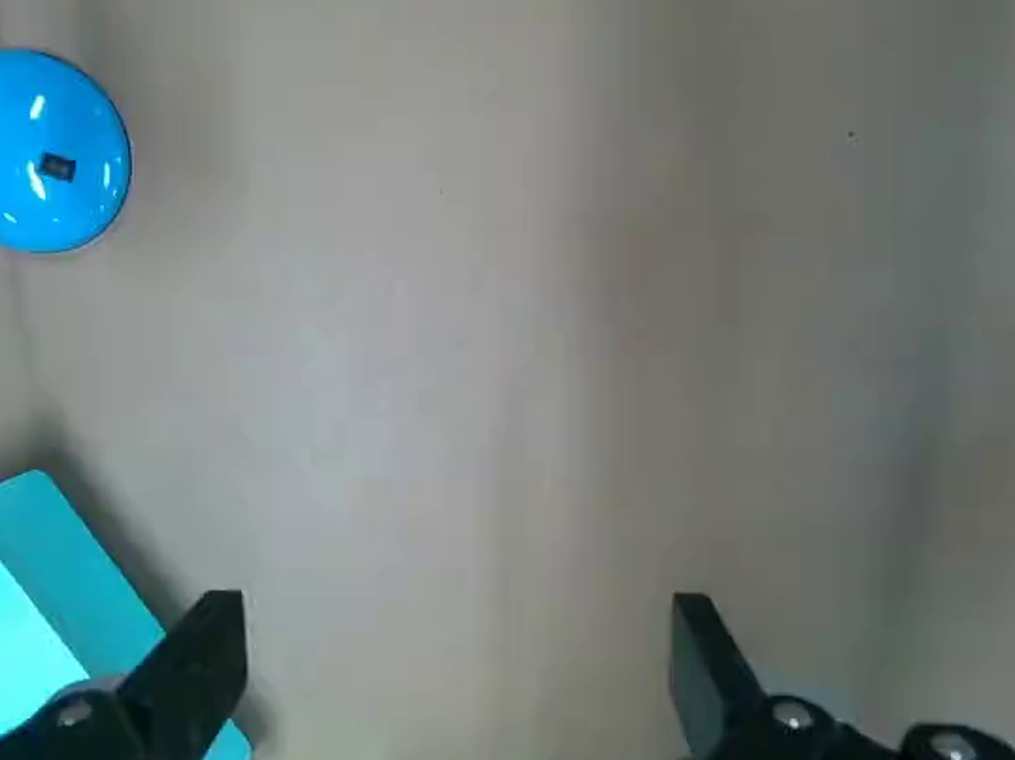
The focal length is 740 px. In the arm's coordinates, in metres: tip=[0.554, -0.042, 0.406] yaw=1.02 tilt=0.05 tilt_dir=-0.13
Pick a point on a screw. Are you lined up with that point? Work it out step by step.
Screw: pixel (948, 743)
Where the gripper would land: (488, 341)
Offset right in the image: about 0.063 m
Offset up in the image: about 0.015 m (as if seen from straight overhead; perspective puts the point's pixel below the landing spot)
Image right, in the arm's axes = (cos(yaw), sin(yaw)) = (cos(1.02), sin(1.02)) = (0.523, 0.852)
Image up, in the arm's axes = (-sin(yaw), cos(yaw)) = (-0.852, 0.523)
Move = offset right * image right + offset up * image up = 0.063 * (0.523, 0.852) + 0.015 * (-0.852, 0.523) = (0.020, 0.062) m
New position = tip + move = (0.554, -0.042) + (0.020, 0.062) = (0.574, 0.020) m
Length of the move = sqrt(0.020^2 + 0.062^2) = 0.065 m
Lined up (within 0.02 m)? 0.065 >= 0.02, so no
